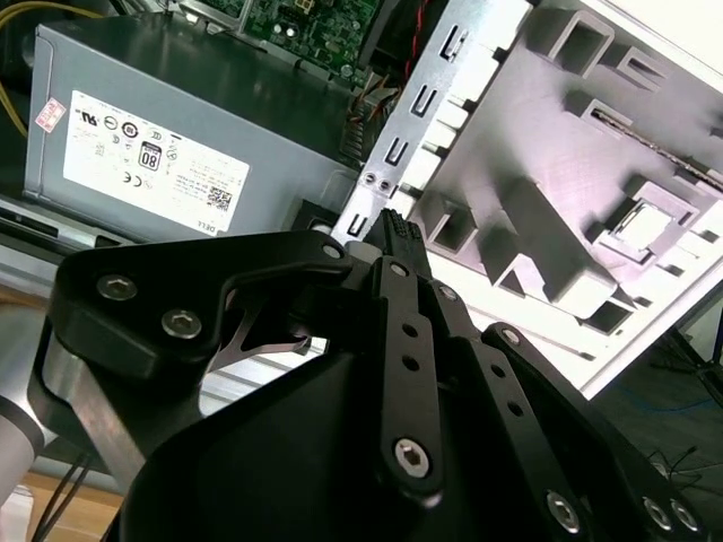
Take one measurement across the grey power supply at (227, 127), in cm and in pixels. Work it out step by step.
Real size ≈ 14.4 cm
Endpoints: (31, 127), (342, 127)
Size in pixels = 342 - 31 = 311 px
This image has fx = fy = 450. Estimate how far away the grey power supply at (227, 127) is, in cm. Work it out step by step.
Depth = focal length * real size / size in pixels = 450 * 14.4 / 311 = 20.8 cm
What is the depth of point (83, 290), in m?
0.07
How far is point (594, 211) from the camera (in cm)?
37.3
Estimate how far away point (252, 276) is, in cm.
9.5
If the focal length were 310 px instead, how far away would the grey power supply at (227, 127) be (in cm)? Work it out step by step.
Depth = focal length * real size / size in pixels = 310 * 14.4 / 311 = 14.4 cm
